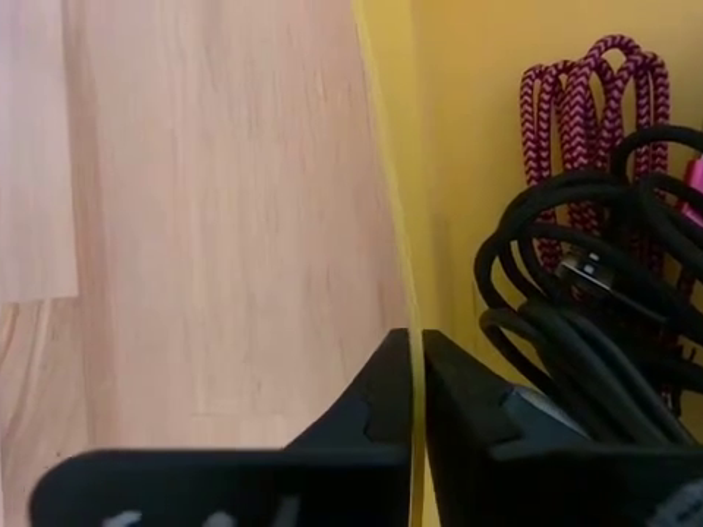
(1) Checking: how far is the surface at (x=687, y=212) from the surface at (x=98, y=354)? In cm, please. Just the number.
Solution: 18.1
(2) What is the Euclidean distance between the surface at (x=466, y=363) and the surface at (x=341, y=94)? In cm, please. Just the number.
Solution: 9.0
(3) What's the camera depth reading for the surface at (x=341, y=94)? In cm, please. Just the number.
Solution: 13.9
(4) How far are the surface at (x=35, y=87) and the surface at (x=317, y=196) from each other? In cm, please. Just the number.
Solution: 11.5
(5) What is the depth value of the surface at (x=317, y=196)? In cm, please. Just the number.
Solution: 14.2
